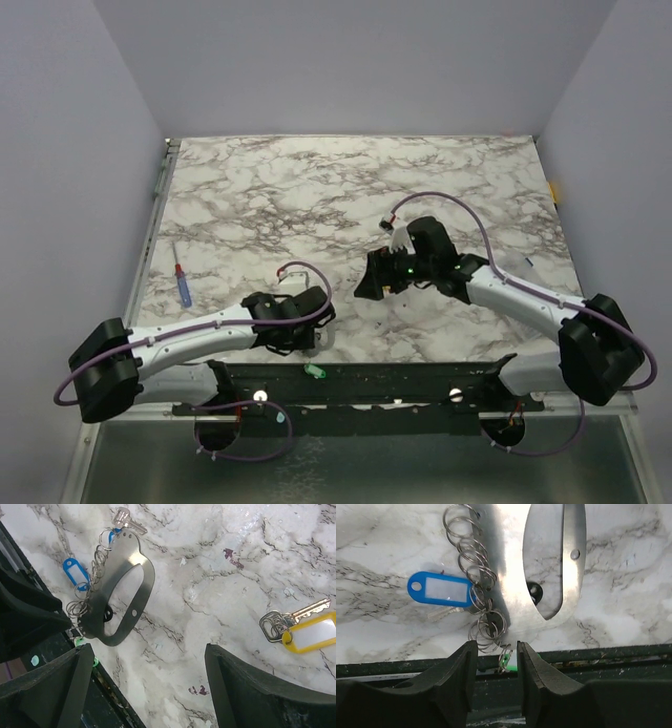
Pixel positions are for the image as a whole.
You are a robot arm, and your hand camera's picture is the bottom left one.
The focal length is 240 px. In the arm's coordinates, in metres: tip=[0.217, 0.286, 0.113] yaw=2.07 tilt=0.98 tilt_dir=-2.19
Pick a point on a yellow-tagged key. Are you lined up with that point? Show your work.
Yellow-tagged key: at (313, 631)
Where the gripper would land if lowered straight down: (207, 636)
Offset right in the image: about 0.088 m
Offset up in the image: about 0.008 m
Image right, in the arm's axes = (cos(yaw), sin(yaw)) = (cos(2.07), sin(2.07)) = (-0.479, 0.878)
Image up, in the arm's axes = (-sin(yaw), cos(yaw)) = (-0.878, -0.479)
Move = offset right * image right + offset up * image up = 0.088 * (-0.479, 0.878) + 0.008 * (-0.878, -0.479) = (-0.049, 0.073) m
Target = tip + move = (0.217, 0.286) + (-0.049, 0.073) = (0.168, 0.359) m
Length of the move = sqrt((-0.049)^2 + 0.073^2) = 0.088 m
Lined up (within 0.02 m)? 0.088 >= 0.02, so no
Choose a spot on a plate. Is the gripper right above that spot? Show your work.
Plate: at (120, 594)
Where the gripper would land if lowered straight down: (207, 636)
Offset right in the image: about -0.111 m
Offset up in the image: about 0.048 m
Image right, in the arm's axes = (cos(yaw), sin(yaw)) = (cos(2.07), sin(2.07)) = (-0.479, 0.878)
Image up, in the arm's axes = (-sin(yaw), cos(yaw)) = (-0.878, -0.479)
Move = offset right * image right + offset up * image up = -0.111 * (-0.479, 0.878) + 0.048 * (-0.878, -0.479) = (0.011, -0.120) m
Target = tip + move = (0.217, 0.286) + (0.011, -0.120) = (0.228, 0.166) m
Length of the move = sqrt(0.011^2 + (-0.120)^2) = 0.121 m
Lined up (within 0.02 m)? 0.121 >= 0.02, so no
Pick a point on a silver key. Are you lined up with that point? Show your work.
Silver key: at (126, 520)
Where the gripper would land if lowered straight down: (207, 636)
Offset right in the image: about -0.096 m
Offset up in the image: about 0.135 m
Image right, in the arm's axes = (cos(yaw), sin(yaw)) = (cos(2.07), sin(2.07)) = (-0.479, 0.878)
Image up, in the arm's axes = (-sin(yaw), cos(yaw)) = (-0.878, -0.479)
Move = offset right * image right + offset up * image up = -0.096 * (-0.479, 0.878) + 0.135 * (-0.878, -0.479) = (-0.073, -0.149) m
Target = tip + move = (0.217, 0.286) + (-0.073, -0.149) = (0.144, 0.137) m
Length of the move = sqrt((-0.073)^2 + (-0.149)^2) = 0.166 m
Lined up (within 0.02 m)? 0.166 >= 0.02, so no
